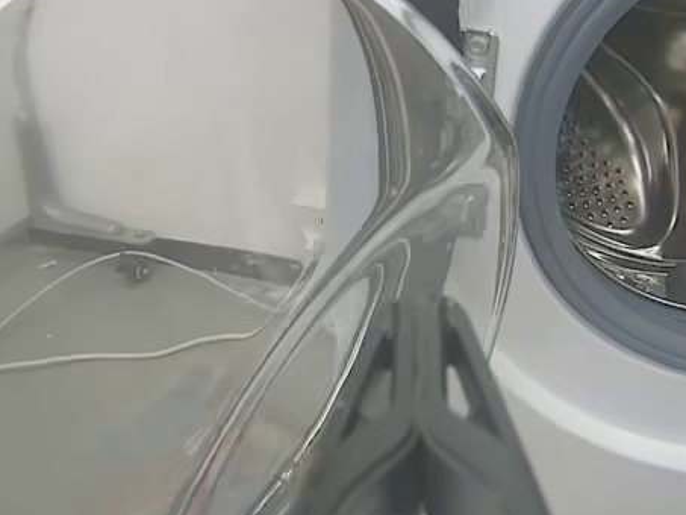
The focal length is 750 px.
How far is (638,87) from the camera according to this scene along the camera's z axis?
80.7 cm

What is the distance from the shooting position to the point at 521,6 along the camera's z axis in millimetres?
471

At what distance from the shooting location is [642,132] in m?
0.83

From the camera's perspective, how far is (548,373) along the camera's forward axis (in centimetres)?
57.4

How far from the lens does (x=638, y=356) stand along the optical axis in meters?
0.55

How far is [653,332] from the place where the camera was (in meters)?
0.54
